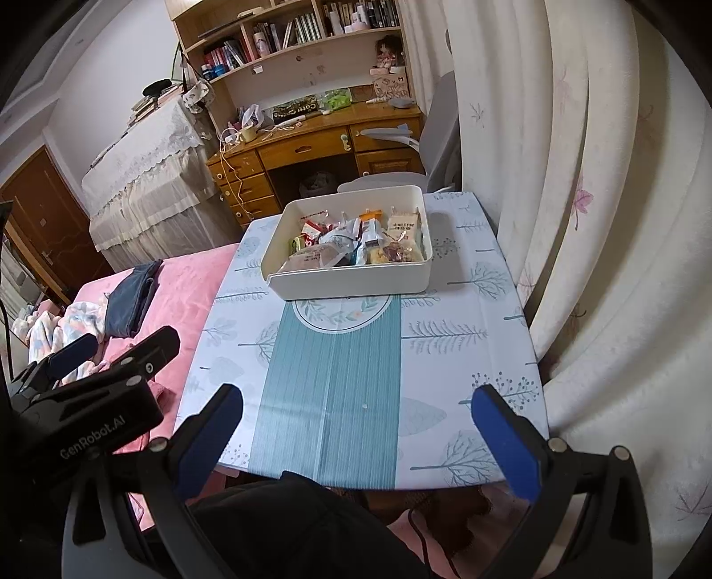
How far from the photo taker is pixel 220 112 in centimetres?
123.5

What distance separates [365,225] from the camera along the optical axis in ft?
1.889

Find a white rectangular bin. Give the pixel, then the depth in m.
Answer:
(352, 282), 0.474 m

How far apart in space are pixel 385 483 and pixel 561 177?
46.1cm

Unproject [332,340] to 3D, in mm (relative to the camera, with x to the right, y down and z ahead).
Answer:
(-43, 58, 472)

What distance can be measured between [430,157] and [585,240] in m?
0.767

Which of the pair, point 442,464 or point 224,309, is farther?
point 224,309

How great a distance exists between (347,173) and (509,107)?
1.595m

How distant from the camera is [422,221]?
0.555 m

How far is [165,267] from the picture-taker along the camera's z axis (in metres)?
0.998

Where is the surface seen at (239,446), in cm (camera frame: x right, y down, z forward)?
(-19.7, 23.3, 38.2)

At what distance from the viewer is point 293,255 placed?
1.616ft

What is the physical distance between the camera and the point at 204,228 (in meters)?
1.486

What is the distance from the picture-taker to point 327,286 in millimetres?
487

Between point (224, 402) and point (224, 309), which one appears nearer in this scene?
point (224, 402)

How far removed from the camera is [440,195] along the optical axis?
662mm

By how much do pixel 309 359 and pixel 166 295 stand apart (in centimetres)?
80.2
